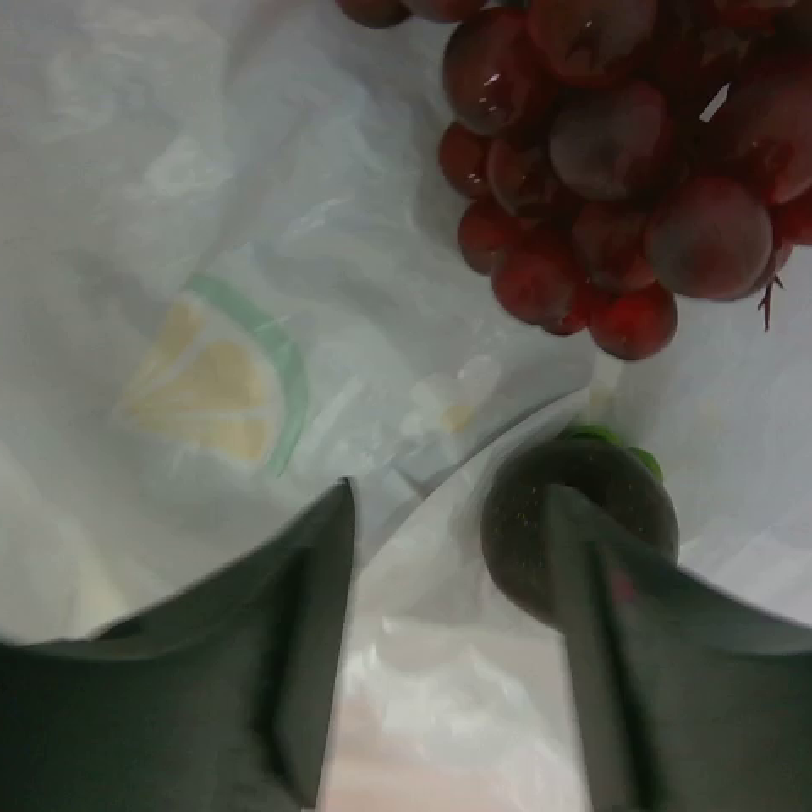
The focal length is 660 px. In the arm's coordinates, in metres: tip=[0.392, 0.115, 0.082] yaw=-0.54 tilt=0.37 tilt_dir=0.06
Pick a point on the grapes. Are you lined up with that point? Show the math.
Grapes: pixel (667, 153)
Spot straight below the gripper: (386, 351)
Gap right in the image: about 0.039 m
Gap up in the image: about 0.073 m
Image right, in the arm's axes = (cos(yaw), sin(yaw)) = (cos(-0.54), sin(-0.54)) = (0.858, -0.514)
Image up, in the arm's axes = (-sin(yaw), cos(yaw)) = (0.514, 0.858)
Move = gap right * image right + gap up * image up = 0.039 * (0.858, -0.514) + 0.073 * (0.514, 0.858) = (0.071, 0.043) m
New position = tip + move = (0.392, 0.115) + (0.071, 0.043) = (0.463, 0.158) m
Length of the move = sqrt(0.071^2 + 0.043^2) = 0.083 m
Lined up (within 0.02 m)? 0.083 >= 0.02, so no
